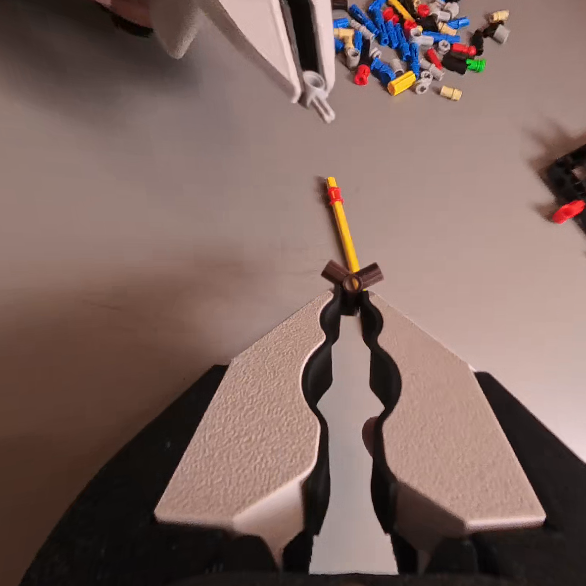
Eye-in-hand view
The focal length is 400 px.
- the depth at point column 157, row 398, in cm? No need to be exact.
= 18
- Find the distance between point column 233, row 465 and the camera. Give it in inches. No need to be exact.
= 3
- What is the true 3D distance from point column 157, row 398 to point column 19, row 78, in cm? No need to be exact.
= 18
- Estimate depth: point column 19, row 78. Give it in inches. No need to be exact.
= 9
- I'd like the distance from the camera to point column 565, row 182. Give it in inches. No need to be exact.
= 8
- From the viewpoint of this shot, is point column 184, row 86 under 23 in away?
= Yep
